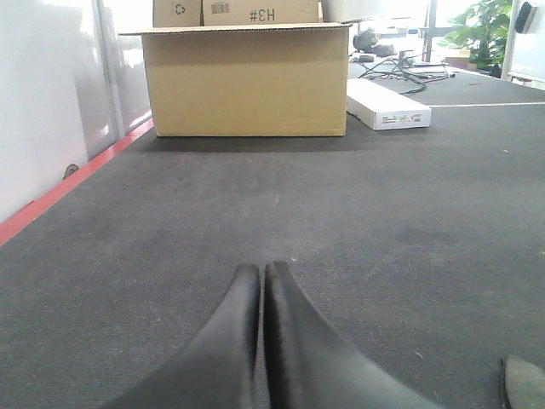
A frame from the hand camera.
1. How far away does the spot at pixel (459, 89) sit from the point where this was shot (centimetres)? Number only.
156.0
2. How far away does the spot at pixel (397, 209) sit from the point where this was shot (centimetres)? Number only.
59.7
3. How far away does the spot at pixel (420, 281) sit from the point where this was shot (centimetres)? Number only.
43.2
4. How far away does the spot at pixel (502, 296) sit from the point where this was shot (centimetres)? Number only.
40.6
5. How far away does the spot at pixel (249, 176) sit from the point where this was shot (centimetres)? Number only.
74.6
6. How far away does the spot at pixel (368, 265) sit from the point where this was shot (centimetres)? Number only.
46.4
